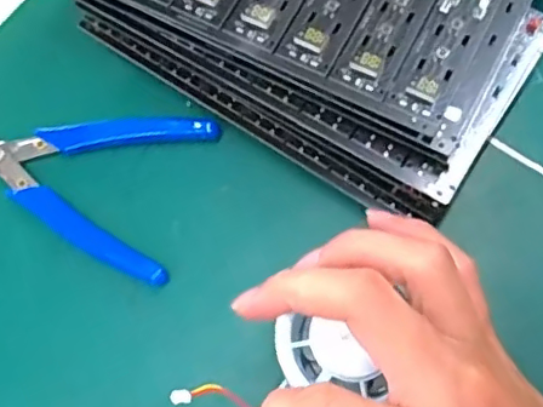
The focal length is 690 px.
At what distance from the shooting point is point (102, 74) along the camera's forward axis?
0.357m

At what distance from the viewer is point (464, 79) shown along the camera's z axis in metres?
0.273

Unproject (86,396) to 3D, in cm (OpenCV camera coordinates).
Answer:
(-8.3, 8.7, 32.1)

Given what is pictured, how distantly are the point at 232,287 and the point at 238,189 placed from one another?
4.7 centimetres

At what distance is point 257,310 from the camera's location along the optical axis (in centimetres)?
23.8

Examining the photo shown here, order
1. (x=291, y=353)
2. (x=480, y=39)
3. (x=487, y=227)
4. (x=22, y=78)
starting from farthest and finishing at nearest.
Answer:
1. (x=22, y=78)
2. (x=487, y=227)
3. (x=480, y=39)
4. (x=291, y=353)

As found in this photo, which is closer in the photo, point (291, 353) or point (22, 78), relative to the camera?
point (291, 353)

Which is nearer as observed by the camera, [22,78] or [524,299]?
[524,299]

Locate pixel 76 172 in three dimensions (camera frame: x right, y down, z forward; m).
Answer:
(-0.094, -0.016, 0.342)

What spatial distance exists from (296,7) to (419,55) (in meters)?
0.056

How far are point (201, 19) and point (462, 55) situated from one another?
110mm

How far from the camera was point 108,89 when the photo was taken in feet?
1.168

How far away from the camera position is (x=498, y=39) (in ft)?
0.929

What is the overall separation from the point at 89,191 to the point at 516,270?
20.4cm

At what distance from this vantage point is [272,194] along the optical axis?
330 millimetres

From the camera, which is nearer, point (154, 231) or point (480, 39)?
point (480, 39)

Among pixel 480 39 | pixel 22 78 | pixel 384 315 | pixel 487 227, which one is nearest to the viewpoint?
pixel 384 315

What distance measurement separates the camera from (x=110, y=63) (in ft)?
1.173

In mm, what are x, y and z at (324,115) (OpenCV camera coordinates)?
(23, -38, 292)

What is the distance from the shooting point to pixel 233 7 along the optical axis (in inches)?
11.30

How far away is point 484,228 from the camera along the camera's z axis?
30.8cm

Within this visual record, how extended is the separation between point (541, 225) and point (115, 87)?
0.721 feet

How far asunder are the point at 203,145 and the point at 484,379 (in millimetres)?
184
